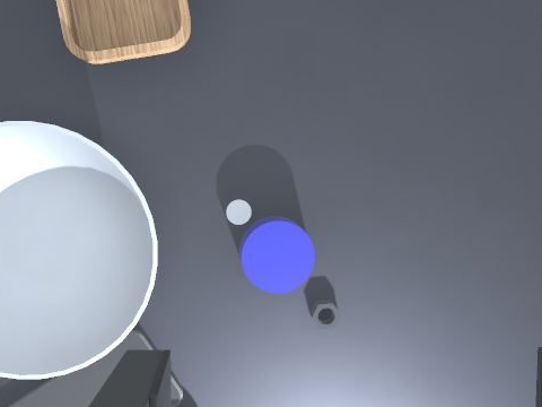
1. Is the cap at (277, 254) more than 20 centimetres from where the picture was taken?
Yes.
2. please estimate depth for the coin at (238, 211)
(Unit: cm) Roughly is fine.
45 centimetres.
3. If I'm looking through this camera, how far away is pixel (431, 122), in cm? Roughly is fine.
46 centimetres.
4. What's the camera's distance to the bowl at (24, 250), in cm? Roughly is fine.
44 centimetres.
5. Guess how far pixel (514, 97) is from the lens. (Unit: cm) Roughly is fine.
47 centimetres.
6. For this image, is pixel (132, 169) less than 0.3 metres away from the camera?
No.
